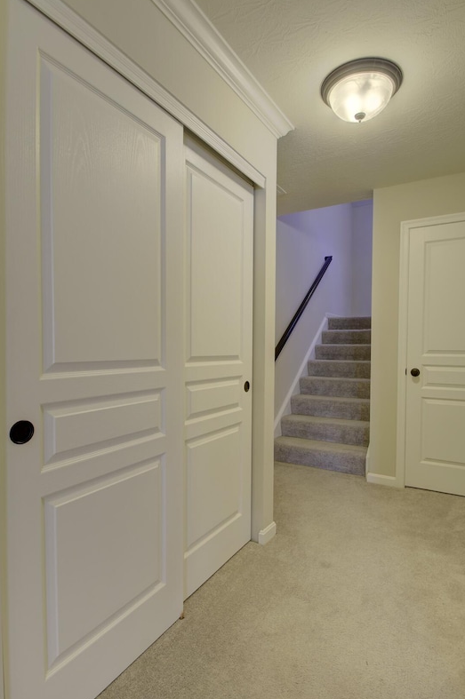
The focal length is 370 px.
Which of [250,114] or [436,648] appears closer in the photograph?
[436,648]

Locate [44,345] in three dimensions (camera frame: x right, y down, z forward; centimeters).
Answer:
(-51, -1, 104)

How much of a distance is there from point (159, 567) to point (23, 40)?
171 cm

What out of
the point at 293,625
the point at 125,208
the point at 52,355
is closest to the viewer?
the point at 52,355

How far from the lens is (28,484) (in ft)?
3.26

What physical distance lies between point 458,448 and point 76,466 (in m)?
2.75

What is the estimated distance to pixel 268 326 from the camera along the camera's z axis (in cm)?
211

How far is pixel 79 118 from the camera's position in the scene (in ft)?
3.64

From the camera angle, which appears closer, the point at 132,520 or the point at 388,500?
the point at 132,520

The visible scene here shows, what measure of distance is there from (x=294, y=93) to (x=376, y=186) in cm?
138

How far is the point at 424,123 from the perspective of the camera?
2.12 meters

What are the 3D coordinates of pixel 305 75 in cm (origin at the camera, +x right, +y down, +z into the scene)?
(35, -130, 176)

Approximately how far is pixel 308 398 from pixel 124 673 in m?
2.95

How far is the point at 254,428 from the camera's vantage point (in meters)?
2.12

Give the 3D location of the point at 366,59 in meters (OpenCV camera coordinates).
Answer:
(0.60, -1.30, 1.65)

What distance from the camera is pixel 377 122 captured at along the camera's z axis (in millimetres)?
2105

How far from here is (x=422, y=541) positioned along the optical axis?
212 centimetres

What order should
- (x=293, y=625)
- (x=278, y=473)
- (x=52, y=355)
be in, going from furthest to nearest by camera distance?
1. (x=278, y=473)
2. (x=293, y=625)
3. (x=52, y=355)

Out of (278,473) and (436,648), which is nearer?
(436,648)

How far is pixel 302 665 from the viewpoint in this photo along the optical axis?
51.2 inches

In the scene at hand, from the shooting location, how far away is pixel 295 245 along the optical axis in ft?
13.9

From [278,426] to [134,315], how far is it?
9.00ft

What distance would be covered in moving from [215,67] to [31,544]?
1928mm
